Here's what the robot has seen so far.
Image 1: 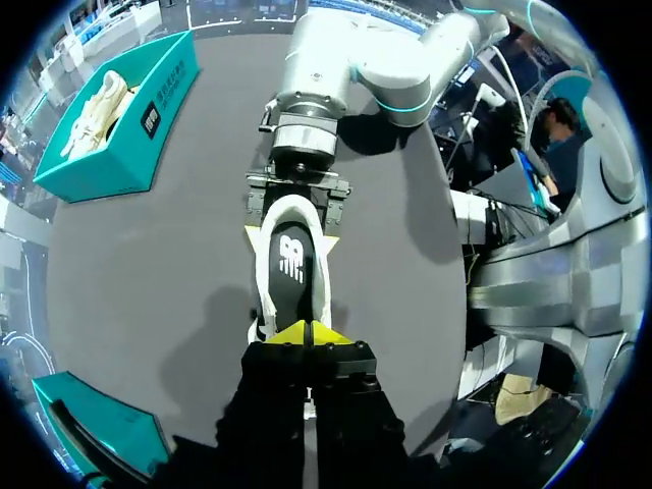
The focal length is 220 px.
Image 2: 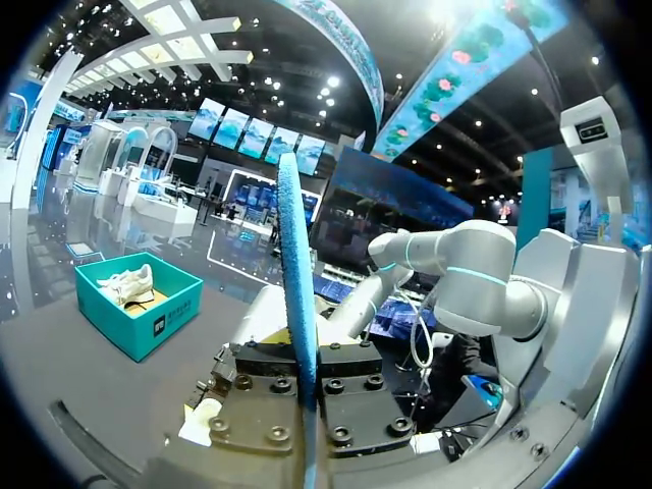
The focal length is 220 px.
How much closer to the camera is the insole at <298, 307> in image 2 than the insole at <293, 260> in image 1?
19.5 cm
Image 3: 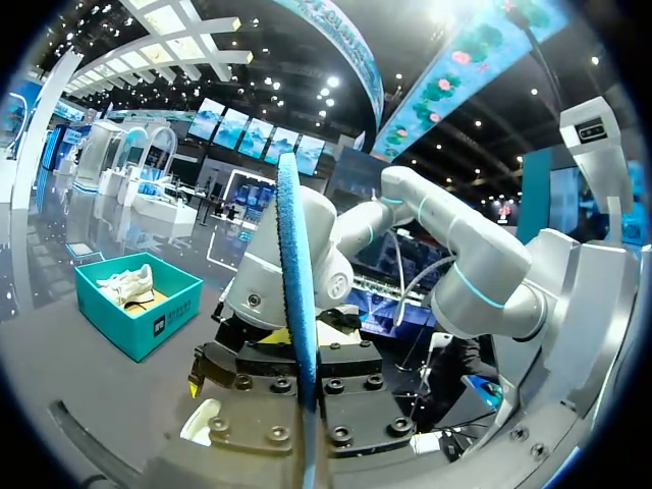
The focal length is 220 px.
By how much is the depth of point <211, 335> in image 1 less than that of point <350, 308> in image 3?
155.7 cm
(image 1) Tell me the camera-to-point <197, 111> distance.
~33.8 cm
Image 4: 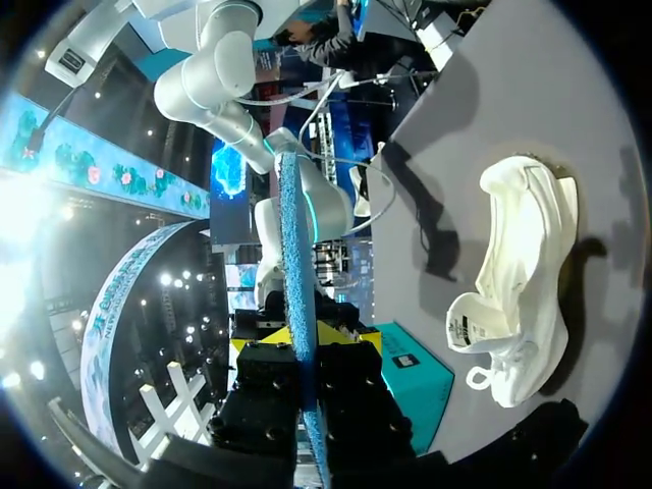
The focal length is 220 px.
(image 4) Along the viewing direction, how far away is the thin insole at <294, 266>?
~7.8 cm
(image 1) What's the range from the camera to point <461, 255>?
~38.1 cm
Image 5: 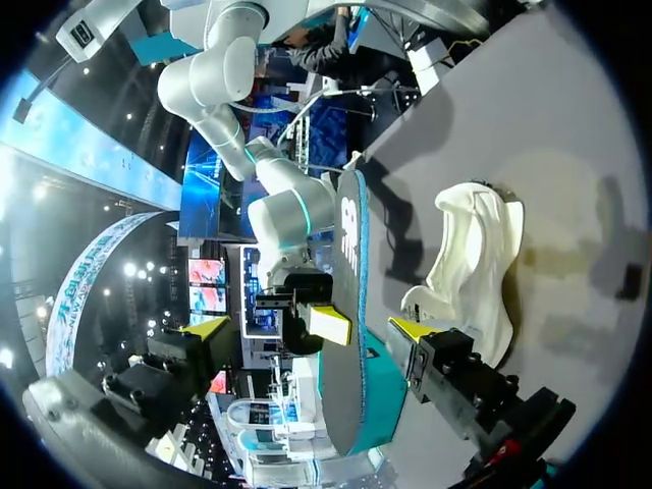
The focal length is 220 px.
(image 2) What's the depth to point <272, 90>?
~488.8 cm
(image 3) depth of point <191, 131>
~534.4 cm
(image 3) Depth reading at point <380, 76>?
~347.1 cm
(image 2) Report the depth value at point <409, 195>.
~226.9 cm
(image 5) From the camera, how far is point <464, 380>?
~4.3 cm
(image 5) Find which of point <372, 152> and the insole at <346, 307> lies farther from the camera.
point <372, 152>
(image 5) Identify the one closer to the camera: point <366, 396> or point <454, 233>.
point <454, 233>
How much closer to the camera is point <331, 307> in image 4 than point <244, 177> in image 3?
606.3 cm
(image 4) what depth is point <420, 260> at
~50.3 cm
